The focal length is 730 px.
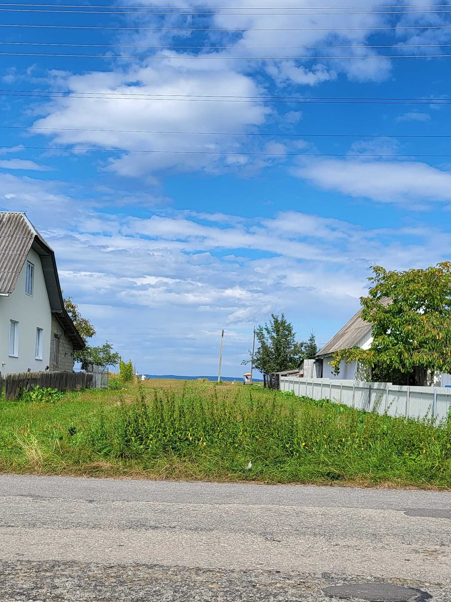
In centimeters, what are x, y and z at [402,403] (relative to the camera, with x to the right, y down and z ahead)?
(528, 307, 2142)

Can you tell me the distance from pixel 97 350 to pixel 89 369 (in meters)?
13.6

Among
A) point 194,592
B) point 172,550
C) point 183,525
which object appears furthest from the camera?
point 183,525

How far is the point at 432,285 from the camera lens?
22990mm

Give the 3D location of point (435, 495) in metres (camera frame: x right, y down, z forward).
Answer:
(3.01, 2.79, 10.16)

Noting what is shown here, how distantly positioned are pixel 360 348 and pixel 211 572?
81.1ft

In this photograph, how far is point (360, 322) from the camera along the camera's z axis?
161ft

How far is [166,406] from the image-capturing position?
1364 centimetres

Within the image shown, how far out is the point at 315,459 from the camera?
12.0 m

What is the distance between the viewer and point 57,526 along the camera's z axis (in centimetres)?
706

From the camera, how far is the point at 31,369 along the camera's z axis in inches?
1232

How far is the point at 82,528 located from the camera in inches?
275

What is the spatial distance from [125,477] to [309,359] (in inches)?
1822

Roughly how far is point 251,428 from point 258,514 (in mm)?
4937

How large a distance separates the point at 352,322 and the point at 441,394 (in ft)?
113

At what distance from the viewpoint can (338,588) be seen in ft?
16.8

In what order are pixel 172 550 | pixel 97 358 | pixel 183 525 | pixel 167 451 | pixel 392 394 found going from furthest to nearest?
1. pixel 97 358
2. pixel 392 394
3. pixel 167 451
4. pixel 183 525
5. pixel 172 550

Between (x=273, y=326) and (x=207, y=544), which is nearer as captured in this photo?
(x=207, y=544)

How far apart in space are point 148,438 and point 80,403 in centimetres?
1321

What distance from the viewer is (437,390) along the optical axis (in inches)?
739

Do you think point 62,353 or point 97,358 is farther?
point 97,358

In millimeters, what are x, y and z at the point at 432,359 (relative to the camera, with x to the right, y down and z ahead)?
(6398, 1832, 22251)
